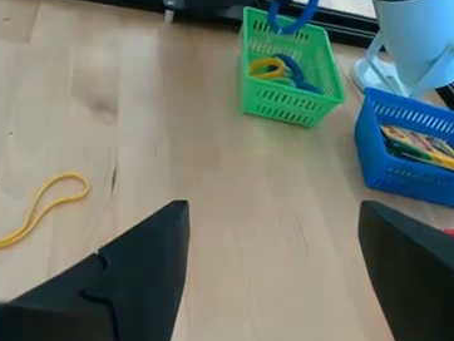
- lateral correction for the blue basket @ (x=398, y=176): Right
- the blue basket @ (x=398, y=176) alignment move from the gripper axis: 14.9 cm right / 11.6 cm down
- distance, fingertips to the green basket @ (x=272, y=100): 33.7 cm
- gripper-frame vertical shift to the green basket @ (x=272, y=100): 5.0 cm down
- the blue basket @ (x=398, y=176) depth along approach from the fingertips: 28.3 cm
